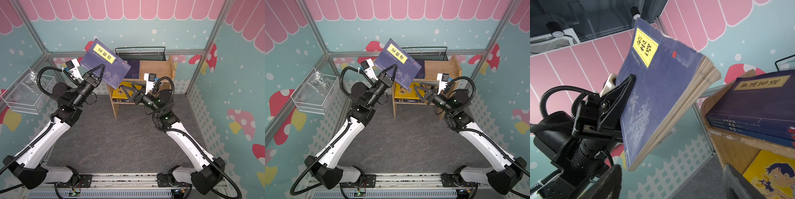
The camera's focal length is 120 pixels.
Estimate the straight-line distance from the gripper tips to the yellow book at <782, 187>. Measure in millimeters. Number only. 288
